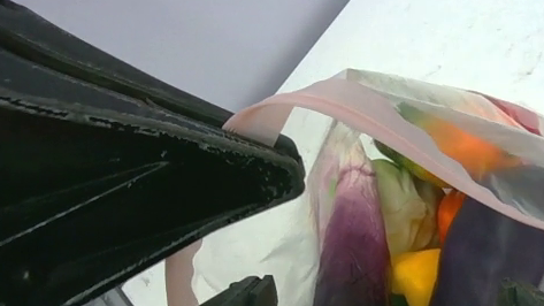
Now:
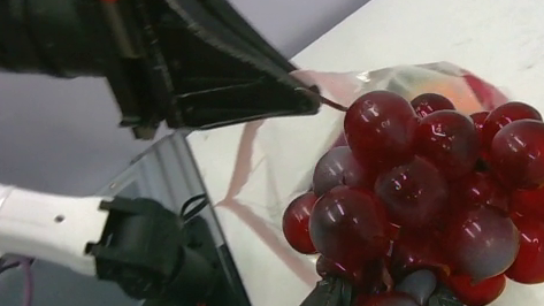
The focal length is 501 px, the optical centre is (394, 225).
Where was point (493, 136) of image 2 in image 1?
moved
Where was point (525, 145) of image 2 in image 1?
moved
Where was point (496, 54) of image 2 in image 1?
[479, 72]
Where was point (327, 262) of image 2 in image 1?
moved
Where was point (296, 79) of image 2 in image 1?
moved
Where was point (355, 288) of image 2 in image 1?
moved
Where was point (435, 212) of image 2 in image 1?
moved
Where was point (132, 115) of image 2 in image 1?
moved
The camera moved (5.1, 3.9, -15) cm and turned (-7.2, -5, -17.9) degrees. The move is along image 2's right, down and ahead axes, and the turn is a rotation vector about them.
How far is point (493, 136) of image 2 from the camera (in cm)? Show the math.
Match in image 1: it moved, so can't triangulate
Depth ≈ 14.1 cm
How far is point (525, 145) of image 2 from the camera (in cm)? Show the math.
Match in image 1: it moved, so can't triangulate
Depth ≈ 13.4 cm
